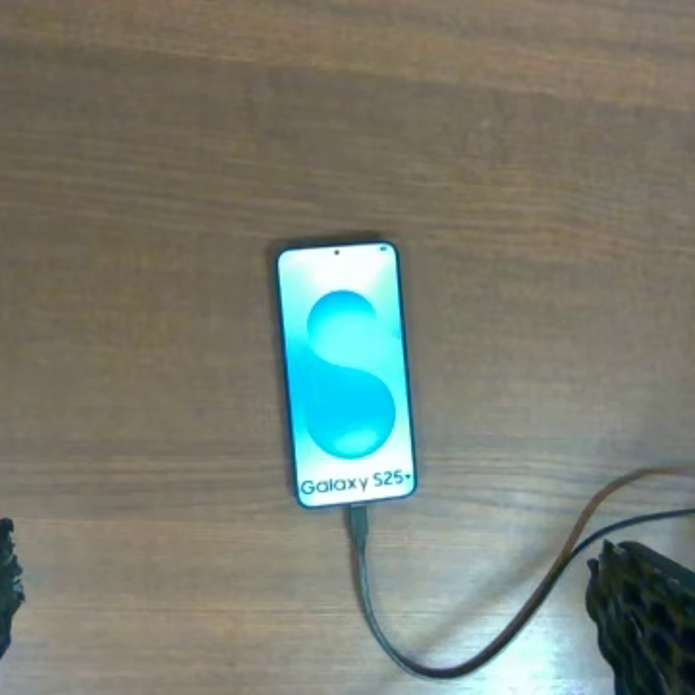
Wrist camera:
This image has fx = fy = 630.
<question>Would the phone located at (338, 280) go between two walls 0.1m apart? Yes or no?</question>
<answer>Yes.</answer>
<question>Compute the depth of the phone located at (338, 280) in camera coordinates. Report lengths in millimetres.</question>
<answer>Roughly 380mm.</answer>
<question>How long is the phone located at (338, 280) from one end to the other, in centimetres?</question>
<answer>Looks like 16cm.</answer>
